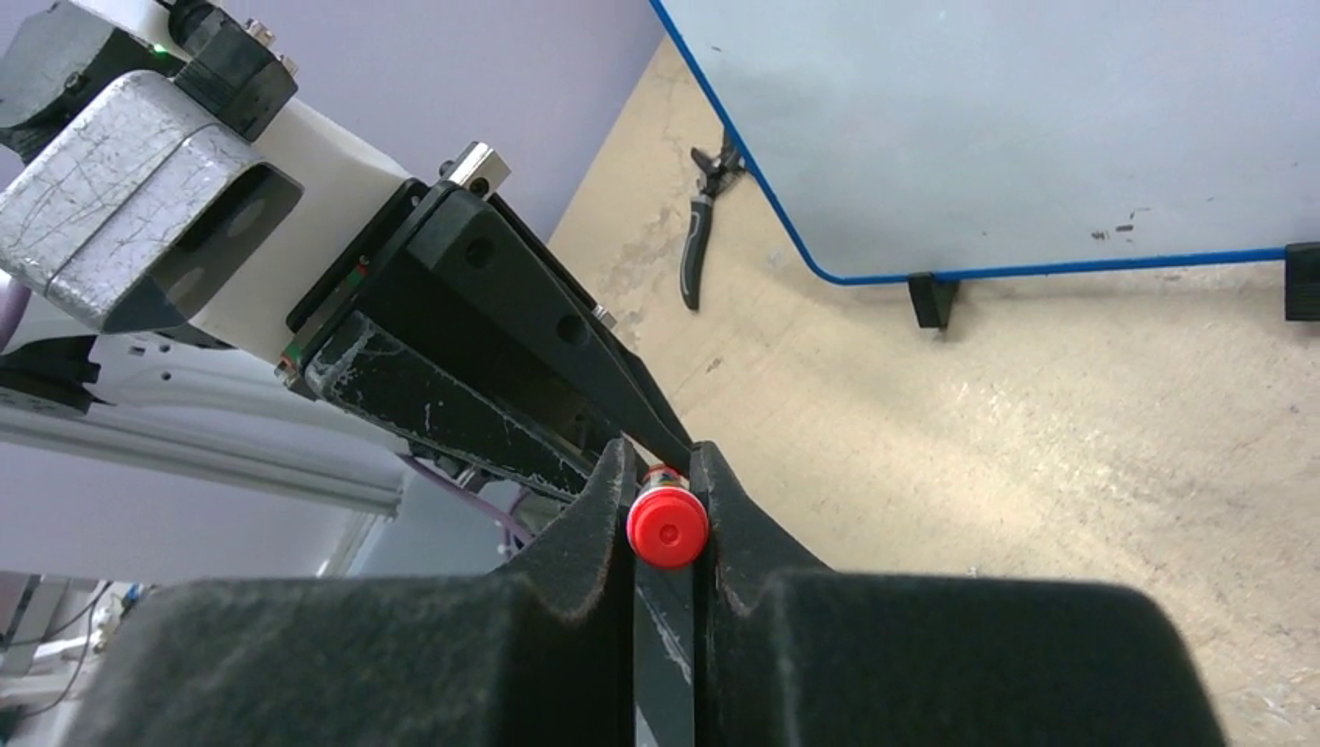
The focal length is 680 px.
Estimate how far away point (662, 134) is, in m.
0.646
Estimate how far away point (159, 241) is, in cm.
11.2
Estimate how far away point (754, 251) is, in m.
0.498
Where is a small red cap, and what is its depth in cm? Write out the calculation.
Position in the image: (667, 514)
Edges: (626, 528), (707, 528)
Size in pixels = 707 - 626 = 81 px
Real size ≈ 1.1 cm
Distance = focal length · real size / size in pixels = 680 · 1.1 / 81 = 9.2 cm
